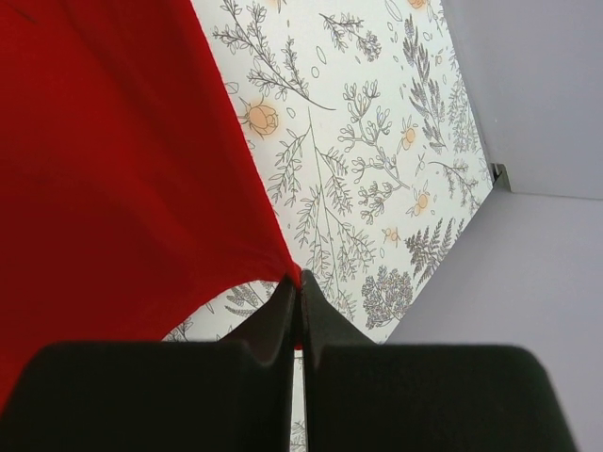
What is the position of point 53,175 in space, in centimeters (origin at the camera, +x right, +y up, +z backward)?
(-10.0, 2.2, -14.8)

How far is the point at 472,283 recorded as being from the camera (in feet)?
1.16

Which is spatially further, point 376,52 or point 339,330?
point 376,52

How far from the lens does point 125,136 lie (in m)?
0.16

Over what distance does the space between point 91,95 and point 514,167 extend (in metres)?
0.39

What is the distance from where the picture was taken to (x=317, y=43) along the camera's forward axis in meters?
0.22

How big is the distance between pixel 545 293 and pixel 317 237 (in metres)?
0.21

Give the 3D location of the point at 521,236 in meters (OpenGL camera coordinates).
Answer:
(0.218, -0.007, -0.365)

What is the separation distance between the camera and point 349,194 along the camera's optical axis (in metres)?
0.26

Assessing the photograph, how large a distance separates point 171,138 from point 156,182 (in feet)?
0.07

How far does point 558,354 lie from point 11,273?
344 mm

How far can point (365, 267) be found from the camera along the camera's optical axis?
11.08 inches

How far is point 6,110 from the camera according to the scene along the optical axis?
0.447 ft

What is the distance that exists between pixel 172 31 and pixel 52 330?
5.56 inches

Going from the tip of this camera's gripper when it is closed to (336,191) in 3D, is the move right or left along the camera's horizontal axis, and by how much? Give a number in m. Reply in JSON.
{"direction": "right", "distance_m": 0.025}

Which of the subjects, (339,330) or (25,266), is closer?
(339,330)

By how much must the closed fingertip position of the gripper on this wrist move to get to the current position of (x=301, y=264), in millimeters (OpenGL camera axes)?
(1, -3, -93)

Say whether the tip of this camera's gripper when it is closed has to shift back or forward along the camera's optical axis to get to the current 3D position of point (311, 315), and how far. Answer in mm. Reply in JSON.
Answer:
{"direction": "back", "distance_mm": 54}

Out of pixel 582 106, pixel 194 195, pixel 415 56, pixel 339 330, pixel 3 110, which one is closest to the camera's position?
pixel 339 330

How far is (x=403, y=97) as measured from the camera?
276 mm

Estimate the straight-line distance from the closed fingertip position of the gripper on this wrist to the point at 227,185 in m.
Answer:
0.06

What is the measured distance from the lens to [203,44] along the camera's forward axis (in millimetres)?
167

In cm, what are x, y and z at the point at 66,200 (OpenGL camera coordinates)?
(-9.8, 1.3, -15.2)

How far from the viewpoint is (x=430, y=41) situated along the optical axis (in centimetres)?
28.4

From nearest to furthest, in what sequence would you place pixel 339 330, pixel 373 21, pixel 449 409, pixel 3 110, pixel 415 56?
pixel 449 409 < pixel 339 330 < pixel 3 110 < pixel 373 21 < pixel 415 56

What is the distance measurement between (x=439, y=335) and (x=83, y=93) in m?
0.32

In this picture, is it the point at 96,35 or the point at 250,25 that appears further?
the point at 250,25
